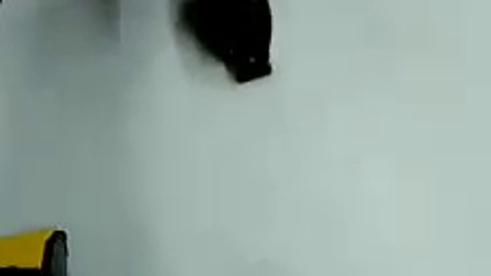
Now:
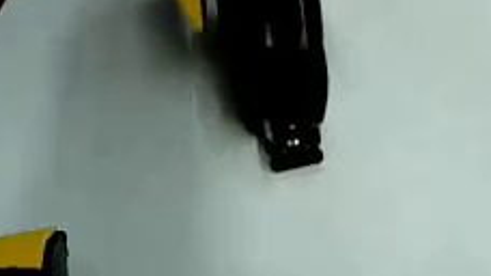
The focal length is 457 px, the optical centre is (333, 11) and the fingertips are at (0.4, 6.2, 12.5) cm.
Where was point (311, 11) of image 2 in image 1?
out of view
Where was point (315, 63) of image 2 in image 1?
[262, 13]
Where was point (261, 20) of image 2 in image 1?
out of view
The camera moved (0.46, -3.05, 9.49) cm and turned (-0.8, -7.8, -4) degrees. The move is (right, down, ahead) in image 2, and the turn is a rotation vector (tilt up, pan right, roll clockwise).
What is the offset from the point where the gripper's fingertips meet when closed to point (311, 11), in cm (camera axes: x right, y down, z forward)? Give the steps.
Match in image 1: out of view, so can't triangulate
Depth ≈ 19.0 cm
Right of the camera = (x - centre x) × depth / focal length = (311 - 333) × 19.0 / 457 = -0.9 cm
Down from the camera = (y - centre y) × depth / focal length = (11 - 11) × 19.0 / 457 = 0.0 cm
From the fingertips = (right, down, depth) - fingertips = (-0.9, 0.0, 19.0) - (0.4, 6.2, 12.5) = (-1.3, -6.2, 6.5) cm
Is that point where the fingertips would close? no
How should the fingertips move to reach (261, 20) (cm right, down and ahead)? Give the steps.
Match in image 1: out of view, so can't triangulate
Depth ≈ 18.7 cm
Right of the camera = (x - centre x) × depth / focal length = (261 - 333) × 18.7 / 457 = -2.9 cm
Down from the camera = (y - centre y) × depth / focal length = (20 - 11) × 18.7 / 457 = 0.4 cm
From the fingertips = (right, down, depth) - fingertips = (-2.9, 0.4, 18.7) - (0.4, 6.2, 12.5) = (-3.3, -5.8, 6.2) cm
Is that point where the fingertips would close? no
